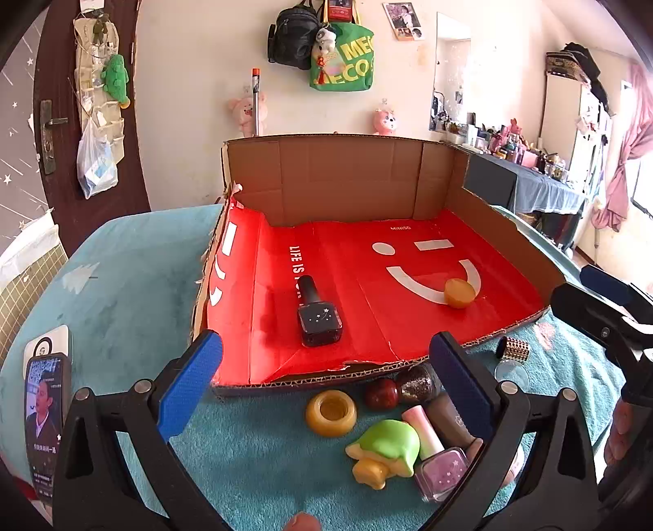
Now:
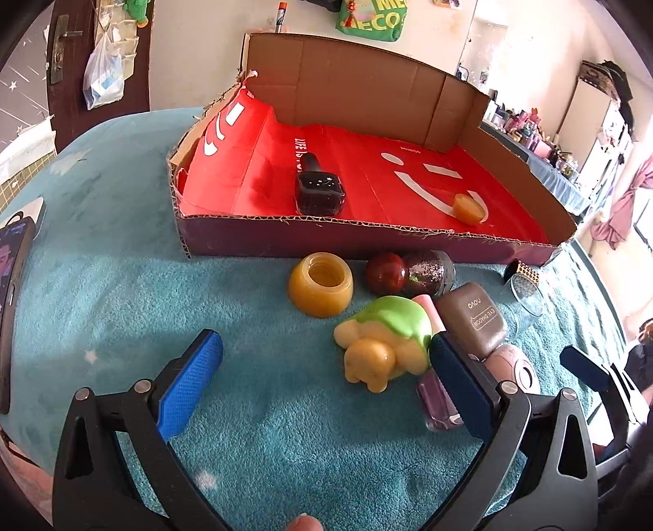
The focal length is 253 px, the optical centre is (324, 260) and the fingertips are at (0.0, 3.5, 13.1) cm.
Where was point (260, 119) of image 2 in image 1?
[254, 236]
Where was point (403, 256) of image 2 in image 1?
[396, 376]
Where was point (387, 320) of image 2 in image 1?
[380, 450]
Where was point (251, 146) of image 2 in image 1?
[251, 276]
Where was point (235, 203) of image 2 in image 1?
[250, 353]
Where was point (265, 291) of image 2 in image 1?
[289, 423]
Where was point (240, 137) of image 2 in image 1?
[239, 268]
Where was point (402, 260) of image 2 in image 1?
[394, 383]
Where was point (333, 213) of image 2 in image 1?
[334, 340]
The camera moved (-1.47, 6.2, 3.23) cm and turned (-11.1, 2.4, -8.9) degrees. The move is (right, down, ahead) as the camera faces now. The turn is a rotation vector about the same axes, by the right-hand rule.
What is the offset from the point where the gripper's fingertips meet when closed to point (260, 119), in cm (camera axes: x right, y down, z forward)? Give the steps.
Same point in image 1: (254, 236)
Lens distortion: too large to triangulate
Depth ≈ 25.0 cm
Right of the camera ≈ -7.3 cm
Down from the camera ≈ -16.2 cm
From the fingertips = (right, down, depth) - fingertips = (-7.3, -16.2, 25.0) - (0.0, 3.5, 13.1) = (-7.3, -19.7, 11.9) cm
If I closed now, would that point be between the fingertips? no
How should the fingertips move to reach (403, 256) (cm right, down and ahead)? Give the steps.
Same point in image 1: (396, 376)
Lens distortion: too large to triangulate
Depth ≈ 14.8 cm
Right of the camera ≈ 4.8 cm
Down from the camera ≈ -0.3 cm
From the fingertips = (right, down, depth) - fingertips = (4.8, -0.3, 14.8) - (0.0, 3.5, 13.1) = (4.8, -3.8, 1.7) cm
If I closed now, would that point be between the fingertips? no
